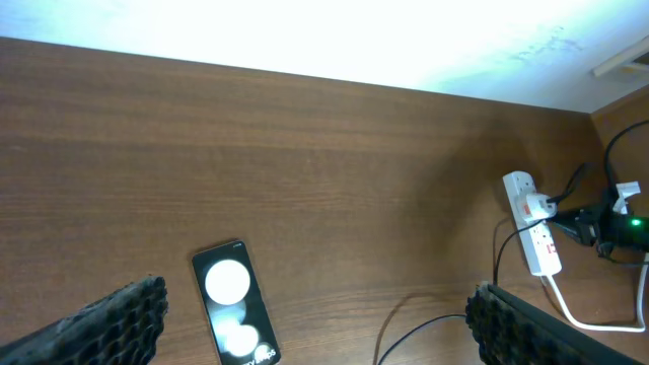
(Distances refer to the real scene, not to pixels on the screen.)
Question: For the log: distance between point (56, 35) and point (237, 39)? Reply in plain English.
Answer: Between point (56, 35) and point (237, 39), the distance is 24.7 cm.

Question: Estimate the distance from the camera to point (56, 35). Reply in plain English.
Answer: In this image, the depth of point (56, 35) is roughly 45.6 cm.

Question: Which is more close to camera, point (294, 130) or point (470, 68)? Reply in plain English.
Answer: From the camera's viewpoint, the closer of point (294, 130) and point (470, 68) is point (294, 130).

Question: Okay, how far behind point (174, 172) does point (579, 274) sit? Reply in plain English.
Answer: Compared with point (174, 172), point (579, 274) is farther from the lens by 21.9 cm.

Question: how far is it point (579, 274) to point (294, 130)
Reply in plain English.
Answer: As the crow flies, point (579, 274) to point (294, 130) is 65.9 cm.

